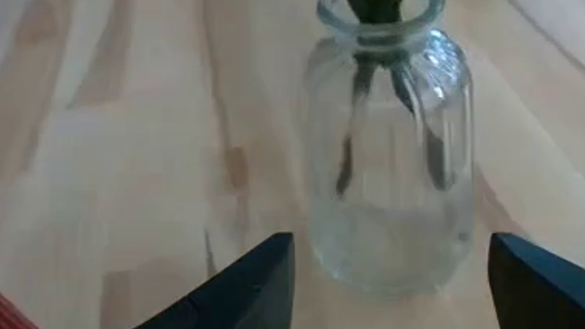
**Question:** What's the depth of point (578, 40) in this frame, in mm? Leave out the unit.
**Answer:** 300

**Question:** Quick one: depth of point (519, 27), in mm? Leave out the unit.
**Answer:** 319

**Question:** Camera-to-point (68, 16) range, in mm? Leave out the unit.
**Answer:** 412

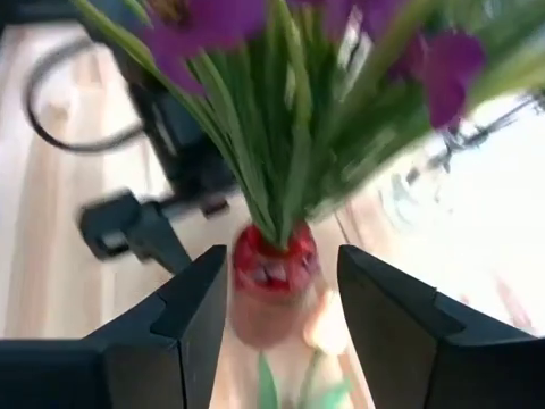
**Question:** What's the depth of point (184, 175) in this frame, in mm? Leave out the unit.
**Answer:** 245

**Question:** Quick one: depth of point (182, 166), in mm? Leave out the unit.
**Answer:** 240

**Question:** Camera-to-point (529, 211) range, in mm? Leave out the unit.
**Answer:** 400

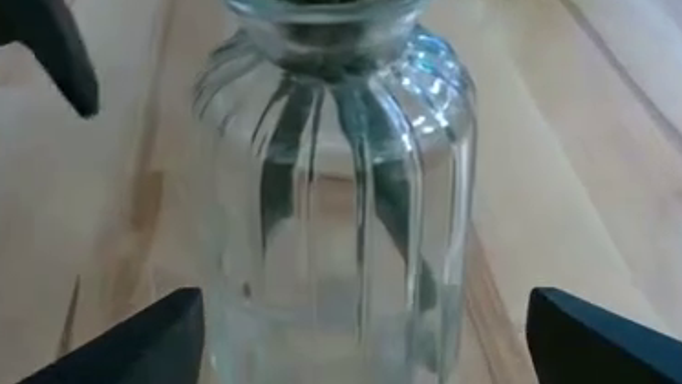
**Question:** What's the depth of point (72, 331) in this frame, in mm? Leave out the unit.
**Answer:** 171

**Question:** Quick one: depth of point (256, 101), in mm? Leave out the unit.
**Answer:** 101

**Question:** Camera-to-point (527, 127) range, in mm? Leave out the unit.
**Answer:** 247

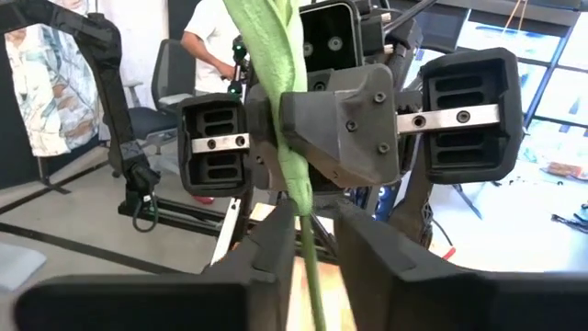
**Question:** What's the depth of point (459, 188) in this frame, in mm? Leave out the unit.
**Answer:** 3499

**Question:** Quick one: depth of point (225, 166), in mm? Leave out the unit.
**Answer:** 183

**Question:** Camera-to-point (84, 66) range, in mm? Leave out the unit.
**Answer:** 2382

